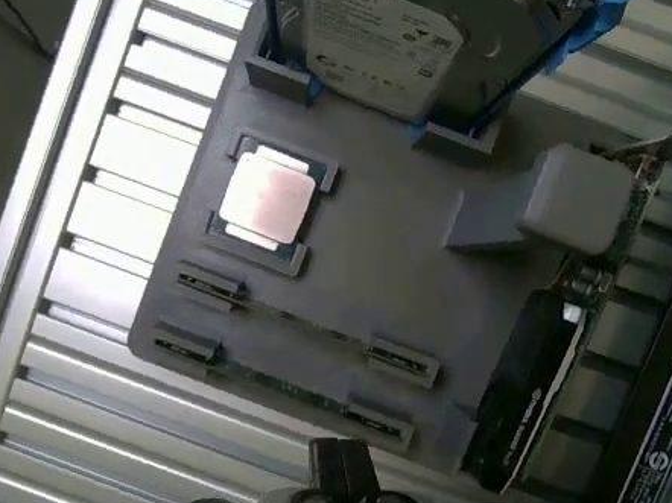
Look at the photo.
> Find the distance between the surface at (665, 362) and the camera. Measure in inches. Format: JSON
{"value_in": 12.8}
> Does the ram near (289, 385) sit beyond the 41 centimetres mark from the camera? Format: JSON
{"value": false}
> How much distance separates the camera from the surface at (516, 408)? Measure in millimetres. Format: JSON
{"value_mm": 261}
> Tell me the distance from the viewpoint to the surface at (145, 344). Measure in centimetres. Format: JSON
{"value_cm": 32.2}
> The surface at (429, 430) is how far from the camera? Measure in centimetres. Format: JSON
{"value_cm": 32.7}
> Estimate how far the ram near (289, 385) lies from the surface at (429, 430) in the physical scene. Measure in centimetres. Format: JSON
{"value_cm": 8.1}
